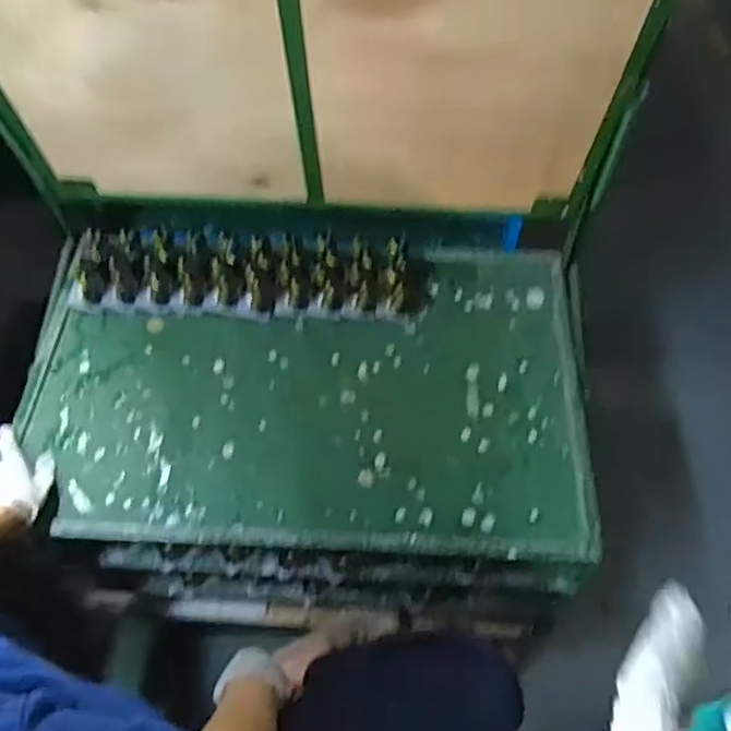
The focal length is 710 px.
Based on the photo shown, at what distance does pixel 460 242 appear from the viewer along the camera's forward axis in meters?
1.394

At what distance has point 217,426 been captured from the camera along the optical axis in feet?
3.495

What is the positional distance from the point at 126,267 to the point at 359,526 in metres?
0.584

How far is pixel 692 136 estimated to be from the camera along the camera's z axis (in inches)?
75.78

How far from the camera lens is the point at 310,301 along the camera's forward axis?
3.846 ft

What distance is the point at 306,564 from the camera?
1.041 metres

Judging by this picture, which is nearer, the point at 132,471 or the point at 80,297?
the point at 132,471

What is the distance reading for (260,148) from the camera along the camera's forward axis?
109.6 centimetres

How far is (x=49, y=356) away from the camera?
1.150 m

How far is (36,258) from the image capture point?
4.560ft

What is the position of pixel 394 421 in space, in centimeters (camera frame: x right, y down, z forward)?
(4.3, 8.4, 107.1)

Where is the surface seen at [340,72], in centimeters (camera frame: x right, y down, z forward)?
(-3.4, -40.4, 98.4)

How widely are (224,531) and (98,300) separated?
1.559ft

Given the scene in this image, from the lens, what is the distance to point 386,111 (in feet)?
3.473

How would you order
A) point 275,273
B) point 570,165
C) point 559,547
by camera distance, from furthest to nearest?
1. point 275,273
2. point 570,165
3. point 559,547

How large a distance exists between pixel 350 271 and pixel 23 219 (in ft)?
2.189

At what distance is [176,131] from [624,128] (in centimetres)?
64.6

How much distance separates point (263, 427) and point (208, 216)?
0.599m

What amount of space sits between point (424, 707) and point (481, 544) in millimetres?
233

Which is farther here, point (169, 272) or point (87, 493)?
point (169, 272)

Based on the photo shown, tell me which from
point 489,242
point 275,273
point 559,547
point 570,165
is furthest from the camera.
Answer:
point 489,242

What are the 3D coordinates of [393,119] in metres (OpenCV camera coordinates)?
(0.042, -0.368, 1.067)

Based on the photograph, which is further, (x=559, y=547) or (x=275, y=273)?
(x=275, y=273)
